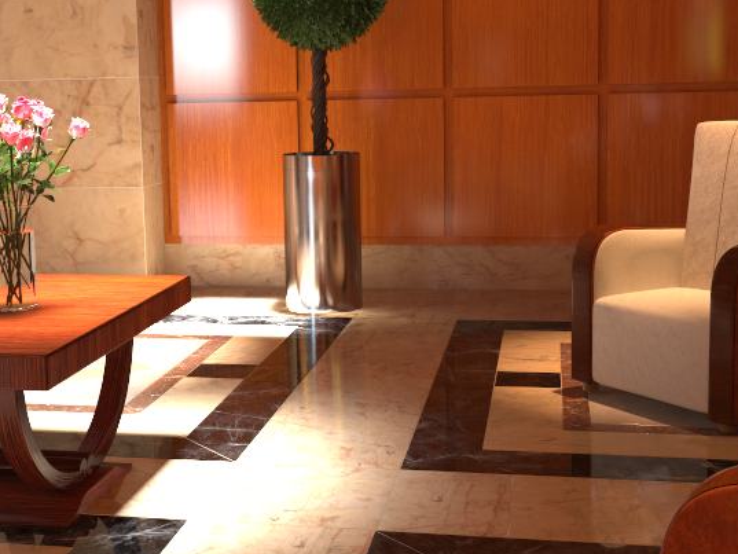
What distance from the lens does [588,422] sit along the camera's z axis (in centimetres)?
412

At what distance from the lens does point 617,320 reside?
4.29 m

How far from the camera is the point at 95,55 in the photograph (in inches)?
254

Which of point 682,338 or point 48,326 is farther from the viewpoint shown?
point 682,338

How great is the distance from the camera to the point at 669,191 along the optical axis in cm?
646

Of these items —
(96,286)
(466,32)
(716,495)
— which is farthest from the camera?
(466,32)

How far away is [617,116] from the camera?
6.44 m

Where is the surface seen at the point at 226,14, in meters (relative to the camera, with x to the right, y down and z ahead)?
(-0.79, -1.45, 6.64)

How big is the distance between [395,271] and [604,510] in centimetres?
357

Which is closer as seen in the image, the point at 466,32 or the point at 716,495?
the point at 716,495

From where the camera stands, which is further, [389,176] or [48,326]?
[389,176]

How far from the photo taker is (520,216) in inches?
259

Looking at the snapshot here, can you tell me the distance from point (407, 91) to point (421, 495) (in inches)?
140

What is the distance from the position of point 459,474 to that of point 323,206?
2601 millimetres

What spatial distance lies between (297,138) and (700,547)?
5174 mm

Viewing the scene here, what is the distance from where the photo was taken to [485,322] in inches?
229

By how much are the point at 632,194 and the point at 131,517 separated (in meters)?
3.97

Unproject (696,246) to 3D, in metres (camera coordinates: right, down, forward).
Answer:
(1.18, -0.11, 4.50)

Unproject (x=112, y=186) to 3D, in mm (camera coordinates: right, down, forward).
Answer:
(-1403, -495, 6556)

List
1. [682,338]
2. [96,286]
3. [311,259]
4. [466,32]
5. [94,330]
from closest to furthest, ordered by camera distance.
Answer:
[94,330] → [96,286] → [682,338] → [311,259] → [466,32]

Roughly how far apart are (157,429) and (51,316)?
0.95m

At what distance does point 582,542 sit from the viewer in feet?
10.1

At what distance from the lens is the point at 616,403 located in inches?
171
